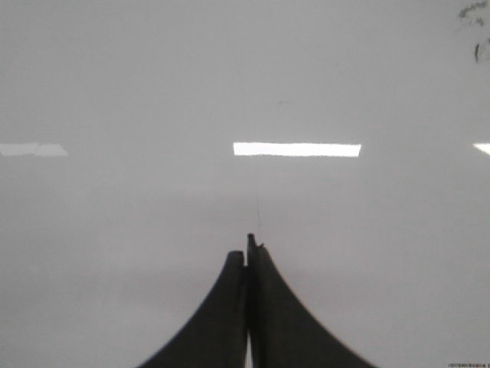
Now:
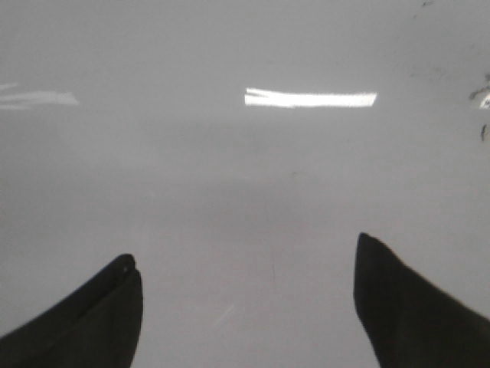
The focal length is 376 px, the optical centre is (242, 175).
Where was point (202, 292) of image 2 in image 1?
[179, 244]
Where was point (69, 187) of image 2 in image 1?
[33, 126]
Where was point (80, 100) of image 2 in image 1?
[52, 31]
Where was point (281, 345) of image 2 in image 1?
hidden
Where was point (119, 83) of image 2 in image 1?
[95, 12]
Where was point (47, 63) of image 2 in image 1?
out of view
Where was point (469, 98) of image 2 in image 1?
[458, 19]
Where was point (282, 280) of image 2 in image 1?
[269, 226]
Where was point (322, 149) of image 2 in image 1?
[309, 76]
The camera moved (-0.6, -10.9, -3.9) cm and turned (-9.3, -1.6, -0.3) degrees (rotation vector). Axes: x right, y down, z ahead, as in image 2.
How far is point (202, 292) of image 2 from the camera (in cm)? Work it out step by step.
In image 1: (179, 244)
Lens distortion: small
Corrected for the turn = (179, 244) rotated by (9.3, 1.6, 0.3) degrees = (191, 182)
Shift in y = 182 - 292 = -110 px
Pixels from centre = 182 - 175 = 7 px
Depth = (focal length * move down - pixels from centre * move ahead) / shift = (376 * (-10.9) - 7 * (-3.9)) / (-110) = (-4098.4 - (-27.3)) / (-110) = -4071.1 / (-110) = 37.0 cm
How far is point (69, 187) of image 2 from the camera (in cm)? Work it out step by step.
In image 1: (33, 126)
Lens distortion: small
Corrected for the turn = (33, 126) rotated by (9.3, 1.6, 0.3) degrees = (40, 62)
Shift in y = 62 - 187 = -125 px
Pixels from centre = 62 - 175 = -113 px
Depth = (focal length * move down - pixels from centre * move ahead) / shift = (376 * (-10.9) - (-113) * (-3.9)) / (-125) = (-4098.4 - 440.7) / (-125) = -4539.1 / (-125) = 36.3 cm
